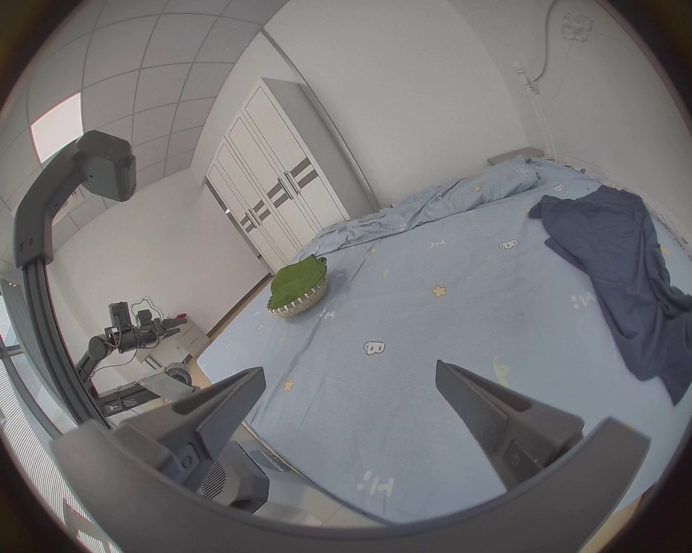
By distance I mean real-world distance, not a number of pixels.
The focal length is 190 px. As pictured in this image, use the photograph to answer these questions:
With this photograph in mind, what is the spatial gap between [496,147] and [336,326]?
1818 mm

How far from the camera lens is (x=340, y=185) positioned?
1.56m

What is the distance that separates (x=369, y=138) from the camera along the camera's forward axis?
1.51m

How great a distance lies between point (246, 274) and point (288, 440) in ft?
12.25

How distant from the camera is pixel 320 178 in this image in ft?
4.77

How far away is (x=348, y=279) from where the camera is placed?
718 millimetres

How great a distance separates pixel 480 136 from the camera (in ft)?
3.55

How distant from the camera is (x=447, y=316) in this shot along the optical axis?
0.35 metres

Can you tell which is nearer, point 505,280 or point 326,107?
point 505,280

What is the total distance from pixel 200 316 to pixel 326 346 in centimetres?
336.7

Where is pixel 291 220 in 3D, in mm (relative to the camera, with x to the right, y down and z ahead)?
(-567, -603, 1892)

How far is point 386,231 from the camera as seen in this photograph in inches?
35.35

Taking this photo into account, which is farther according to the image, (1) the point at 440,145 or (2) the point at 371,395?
(1) the point at 440,145

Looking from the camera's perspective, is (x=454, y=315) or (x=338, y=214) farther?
(x=338, y=214)

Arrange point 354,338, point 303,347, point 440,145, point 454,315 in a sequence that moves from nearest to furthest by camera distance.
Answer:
point 454,315
point 354,338
point 303,347
point 440,145

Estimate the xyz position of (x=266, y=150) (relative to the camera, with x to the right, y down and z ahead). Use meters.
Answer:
(-0.729, -1.175, 1.458)

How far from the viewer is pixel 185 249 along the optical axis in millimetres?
2662

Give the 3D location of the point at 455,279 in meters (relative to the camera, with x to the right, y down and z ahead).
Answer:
(0.268, 0.007, 0.415)

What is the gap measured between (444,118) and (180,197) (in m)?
4.20

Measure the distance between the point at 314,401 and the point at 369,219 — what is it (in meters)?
1.04

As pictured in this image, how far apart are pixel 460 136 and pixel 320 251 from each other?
58.65 inches

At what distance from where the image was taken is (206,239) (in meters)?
2.98

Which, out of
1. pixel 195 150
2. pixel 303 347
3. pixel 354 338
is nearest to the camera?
pixel 354 338
